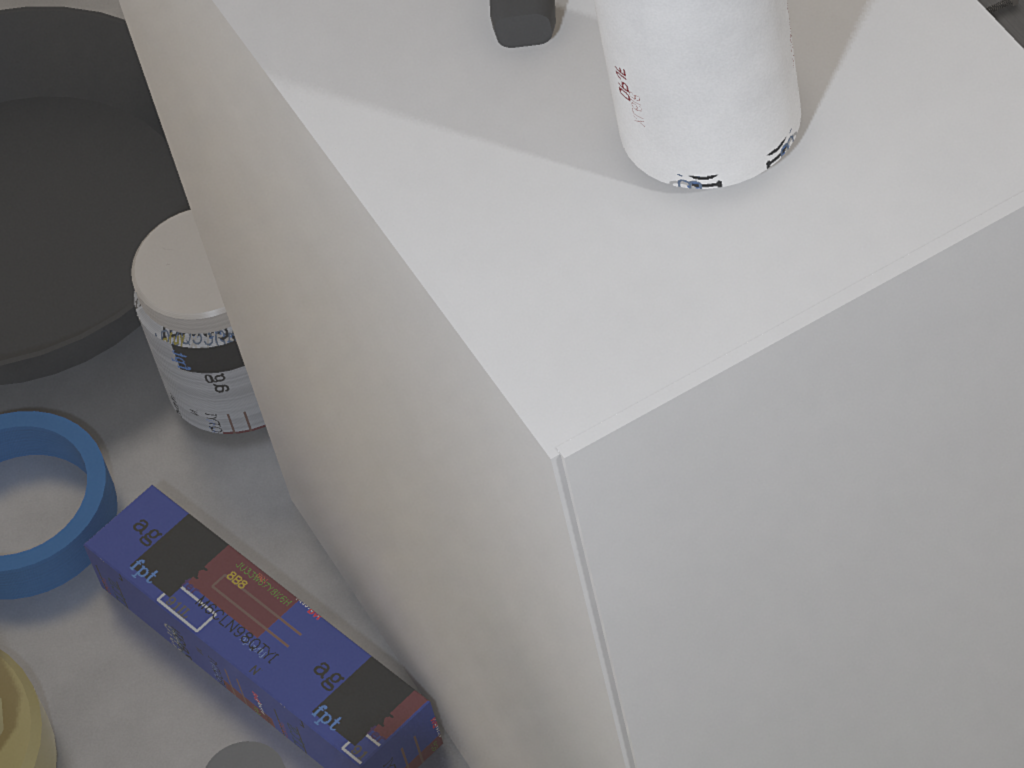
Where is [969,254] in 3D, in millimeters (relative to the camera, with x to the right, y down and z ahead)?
(146, -41, 1152)

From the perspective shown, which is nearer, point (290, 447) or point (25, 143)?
point (290, 447)

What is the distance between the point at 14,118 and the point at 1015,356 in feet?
2.721

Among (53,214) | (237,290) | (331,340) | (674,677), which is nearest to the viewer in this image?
(674,677)

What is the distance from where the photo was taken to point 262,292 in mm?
1487

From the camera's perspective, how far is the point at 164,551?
167.4cm

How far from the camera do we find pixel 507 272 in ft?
3.821

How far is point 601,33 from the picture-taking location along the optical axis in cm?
113.8

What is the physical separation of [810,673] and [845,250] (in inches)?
7.67

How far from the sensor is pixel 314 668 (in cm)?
162.2

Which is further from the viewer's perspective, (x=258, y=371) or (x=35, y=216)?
(x=35, y=216)

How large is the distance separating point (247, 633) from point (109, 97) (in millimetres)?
379

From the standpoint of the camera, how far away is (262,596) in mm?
1650

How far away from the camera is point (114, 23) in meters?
1.876

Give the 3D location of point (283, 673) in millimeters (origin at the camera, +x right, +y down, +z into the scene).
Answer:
(-103, 131, 1623)

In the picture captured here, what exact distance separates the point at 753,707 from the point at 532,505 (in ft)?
0.470

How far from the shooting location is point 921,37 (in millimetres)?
1199
